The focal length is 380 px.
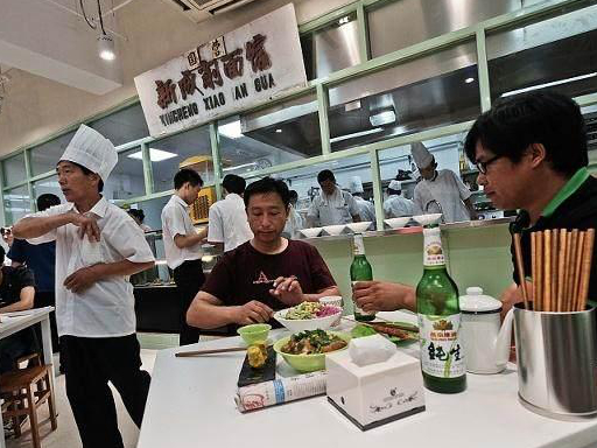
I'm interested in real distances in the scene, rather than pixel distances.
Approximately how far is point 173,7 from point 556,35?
3392 mm

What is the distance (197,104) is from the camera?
13.2 ft

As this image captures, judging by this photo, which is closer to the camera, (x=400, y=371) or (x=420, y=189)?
(x=400, y=371)

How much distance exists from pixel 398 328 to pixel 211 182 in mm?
3486

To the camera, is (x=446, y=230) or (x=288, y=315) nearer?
(x=288, y=315)

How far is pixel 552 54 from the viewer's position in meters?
2.69

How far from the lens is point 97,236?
1754 mm

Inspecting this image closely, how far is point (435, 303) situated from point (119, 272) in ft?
5.01

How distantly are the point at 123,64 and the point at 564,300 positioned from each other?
17.3 feet

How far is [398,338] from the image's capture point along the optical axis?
109 cm

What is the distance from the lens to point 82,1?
13.6 feet

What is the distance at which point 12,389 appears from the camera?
2.16 metres

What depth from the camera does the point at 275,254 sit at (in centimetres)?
171

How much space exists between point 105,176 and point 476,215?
8.67 feet

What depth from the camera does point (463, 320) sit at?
2.69 ft

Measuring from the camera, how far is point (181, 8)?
3556 millimetres

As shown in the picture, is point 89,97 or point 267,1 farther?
point 89,97

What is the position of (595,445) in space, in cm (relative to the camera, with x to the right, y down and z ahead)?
(50, 37, 65)

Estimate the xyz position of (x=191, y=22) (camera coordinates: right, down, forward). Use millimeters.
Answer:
(-1148, -2160, 4077)

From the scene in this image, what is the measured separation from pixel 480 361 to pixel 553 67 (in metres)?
2.71

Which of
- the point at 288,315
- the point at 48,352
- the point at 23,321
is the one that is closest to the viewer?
the point at 288,315

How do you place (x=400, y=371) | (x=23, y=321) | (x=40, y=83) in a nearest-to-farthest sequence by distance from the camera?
(x=400, y=371), (x=23, y=321), (x=40, y=83)

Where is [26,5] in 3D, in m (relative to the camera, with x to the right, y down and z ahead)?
(-2.70, -2.17, 3.73)
